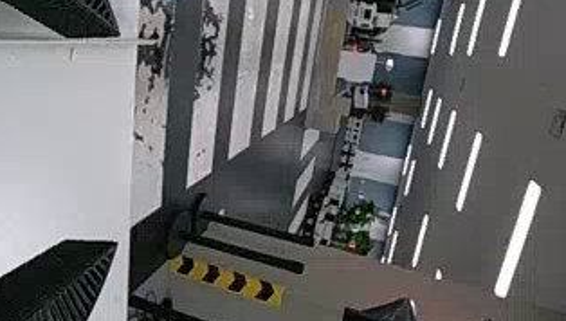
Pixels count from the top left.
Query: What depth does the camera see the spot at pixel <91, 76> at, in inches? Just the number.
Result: 20.2
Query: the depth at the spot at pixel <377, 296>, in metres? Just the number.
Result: 2.678
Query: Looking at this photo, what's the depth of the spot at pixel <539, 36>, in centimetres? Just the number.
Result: 442.1
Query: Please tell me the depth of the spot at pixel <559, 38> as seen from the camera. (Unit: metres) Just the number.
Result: 3.929
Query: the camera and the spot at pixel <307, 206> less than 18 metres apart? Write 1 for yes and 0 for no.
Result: 1
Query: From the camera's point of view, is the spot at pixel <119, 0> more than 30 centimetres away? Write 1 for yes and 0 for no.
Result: 1
